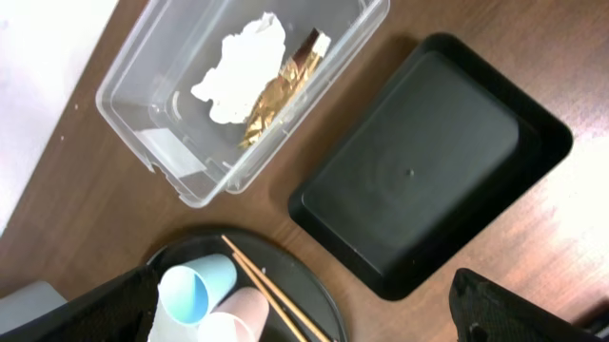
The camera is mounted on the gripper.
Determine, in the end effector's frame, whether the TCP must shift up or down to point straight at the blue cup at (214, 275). Down.
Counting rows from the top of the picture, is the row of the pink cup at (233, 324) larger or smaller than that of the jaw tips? Larger.
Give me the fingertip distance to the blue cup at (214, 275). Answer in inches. Approximately 13.8 inches.
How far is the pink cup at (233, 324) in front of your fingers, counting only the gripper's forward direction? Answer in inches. Approximately 8.4 inches.
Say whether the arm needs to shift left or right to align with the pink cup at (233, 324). Left.
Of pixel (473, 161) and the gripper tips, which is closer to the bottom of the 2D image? The gripper tips.
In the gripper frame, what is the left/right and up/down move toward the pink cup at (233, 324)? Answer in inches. 3.6 inches left / 11.2 inches down.
